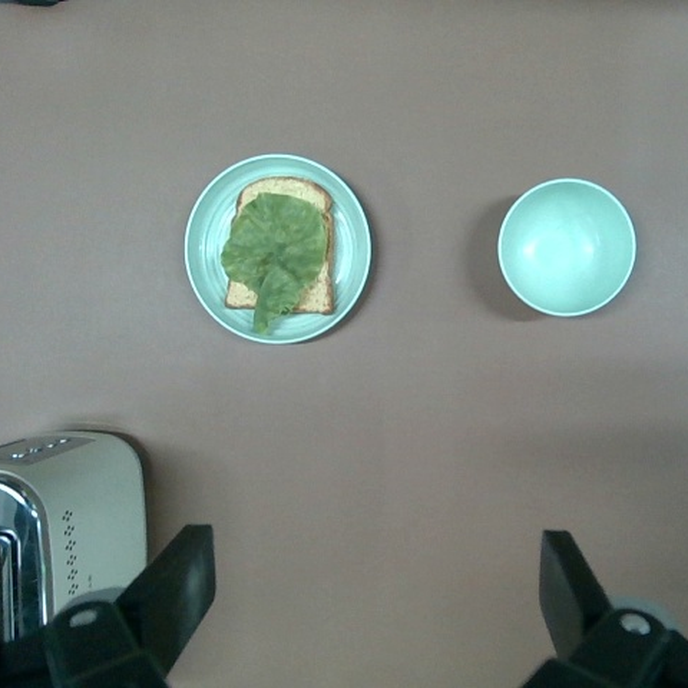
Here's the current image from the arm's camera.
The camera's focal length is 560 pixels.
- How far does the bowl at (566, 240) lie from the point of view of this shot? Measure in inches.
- 23.2 inches
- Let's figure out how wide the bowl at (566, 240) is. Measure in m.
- 0.135 meters
